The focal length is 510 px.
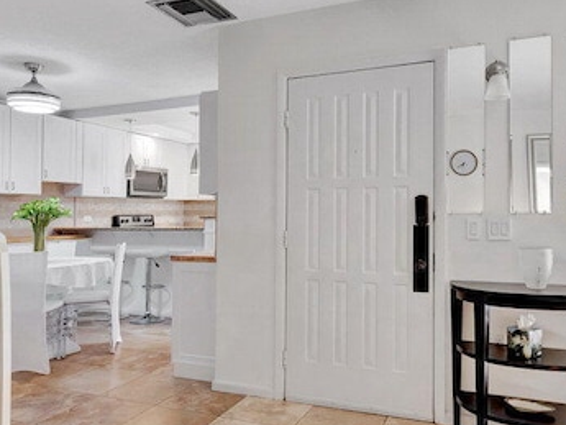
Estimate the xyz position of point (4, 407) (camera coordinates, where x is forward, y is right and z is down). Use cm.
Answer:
(146, -77, 54)

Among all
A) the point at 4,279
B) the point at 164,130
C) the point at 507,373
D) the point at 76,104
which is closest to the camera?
the point at 4,279

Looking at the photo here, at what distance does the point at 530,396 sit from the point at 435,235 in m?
0.95

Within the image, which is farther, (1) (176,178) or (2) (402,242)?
(1) (176,178)

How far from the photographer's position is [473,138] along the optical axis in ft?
8.65

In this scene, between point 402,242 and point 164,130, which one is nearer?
point 402,242

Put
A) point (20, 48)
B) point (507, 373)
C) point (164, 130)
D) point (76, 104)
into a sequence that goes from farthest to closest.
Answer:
point (164, 130) > point (76, 104) > point (20, 48) > point (507, 373)

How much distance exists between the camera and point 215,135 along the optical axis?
11.9 ft

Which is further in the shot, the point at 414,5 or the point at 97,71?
the point at 97,71

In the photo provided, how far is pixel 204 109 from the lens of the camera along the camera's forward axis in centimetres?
365

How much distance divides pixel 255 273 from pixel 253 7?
1.61m

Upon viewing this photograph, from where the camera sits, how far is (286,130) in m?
3.10

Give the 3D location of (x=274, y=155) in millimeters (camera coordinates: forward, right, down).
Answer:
(3120, -45, -354)

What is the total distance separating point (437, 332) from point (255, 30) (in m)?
2.12

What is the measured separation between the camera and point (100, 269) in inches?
172

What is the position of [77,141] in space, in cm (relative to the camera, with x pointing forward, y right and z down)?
(611, -240, -83)

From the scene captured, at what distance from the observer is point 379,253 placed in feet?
9.36

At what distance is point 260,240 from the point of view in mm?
3182

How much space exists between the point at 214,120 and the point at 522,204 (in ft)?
6.94

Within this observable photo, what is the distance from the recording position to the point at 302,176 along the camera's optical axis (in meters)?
3.06

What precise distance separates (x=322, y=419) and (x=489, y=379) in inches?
36.7

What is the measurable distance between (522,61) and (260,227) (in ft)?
5.73

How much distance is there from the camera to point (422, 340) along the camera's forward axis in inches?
108
